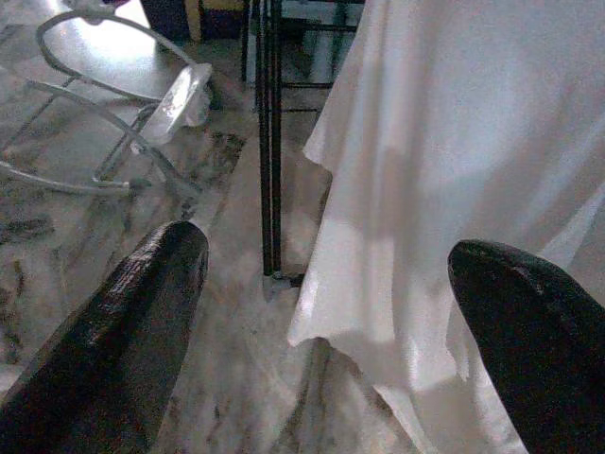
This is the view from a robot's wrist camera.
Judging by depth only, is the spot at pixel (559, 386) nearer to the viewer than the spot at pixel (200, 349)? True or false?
true
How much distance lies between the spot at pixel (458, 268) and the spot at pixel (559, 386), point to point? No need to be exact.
Looks like 4 cm.
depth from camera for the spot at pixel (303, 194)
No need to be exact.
100 cm, roughly.
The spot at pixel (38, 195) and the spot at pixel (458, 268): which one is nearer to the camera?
The spot at pixel (458, 268) is nearer.
